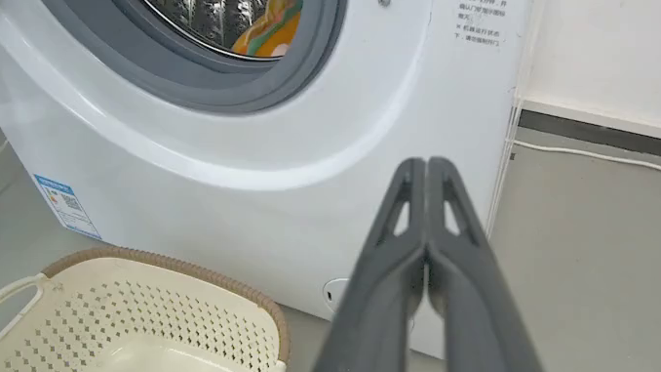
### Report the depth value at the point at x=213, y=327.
Roughly 0.607 m from the viewpoint.

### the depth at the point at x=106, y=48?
It's 0.501 m away.

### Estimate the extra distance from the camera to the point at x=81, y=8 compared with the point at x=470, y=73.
About 0.185 m further away.

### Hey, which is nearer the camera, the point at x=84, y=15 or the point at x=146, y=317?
That would be the point at x=84, y=15.

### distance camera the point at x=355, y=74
About 0.379 m.

